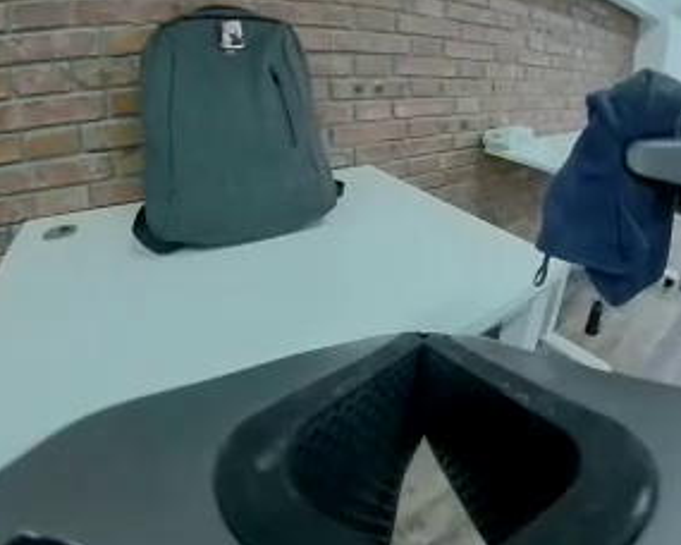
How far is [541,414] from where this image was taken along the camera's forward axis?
0.231 feet

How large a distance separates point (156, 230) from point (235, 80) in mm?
272

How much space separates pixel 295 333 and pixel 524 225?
4.442ft

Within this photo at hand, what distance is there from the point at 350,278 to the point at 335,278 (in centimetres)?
1.9

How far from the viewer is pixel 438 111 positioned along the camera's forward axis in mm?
956

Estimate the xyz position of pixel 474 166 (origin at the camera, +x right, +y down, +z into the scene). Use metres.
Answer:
(0.452, -0.350, 1.126)

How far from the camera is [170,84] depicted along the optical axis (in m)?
0.513

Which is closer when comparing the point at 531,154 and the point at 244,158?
the point at 244,158

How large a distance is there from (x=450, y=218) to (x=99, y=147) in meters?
0.699

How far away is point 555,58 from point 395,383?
1.534 m

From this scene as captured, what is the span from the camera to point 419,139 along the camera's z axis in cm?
97.4

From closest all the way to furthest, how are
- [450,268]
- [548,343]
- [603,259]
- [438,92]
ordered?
[603,259] → [450,268] → [438,92] → [548,343]

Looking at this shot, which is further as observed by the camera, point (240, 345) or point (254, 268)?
point (254, 268)

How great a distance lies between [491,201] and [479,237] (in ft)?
2.565

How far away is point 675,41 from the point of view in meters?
1.196

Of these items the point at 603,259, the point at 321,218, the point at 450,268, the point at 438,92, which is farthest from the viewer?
the point at 438,92

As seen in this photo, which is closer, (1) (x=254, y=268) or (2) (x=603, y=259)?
(2) (x=603, y=259)

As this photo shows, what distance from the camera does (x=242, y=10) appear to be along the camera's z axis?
1.923 feet

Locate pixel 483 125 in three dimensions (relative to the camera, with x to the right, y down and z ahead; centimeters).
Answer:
(47.5, -48.0, 106.3)

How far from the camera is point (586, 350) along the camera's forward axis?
4.086 feet

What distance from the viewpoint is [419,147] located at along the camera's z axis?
3.232ft

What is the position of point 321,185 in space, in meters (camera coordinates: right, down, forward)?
(-0.034, -0.141, 0.586)

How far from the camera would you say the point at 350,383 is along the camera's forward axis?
91mm
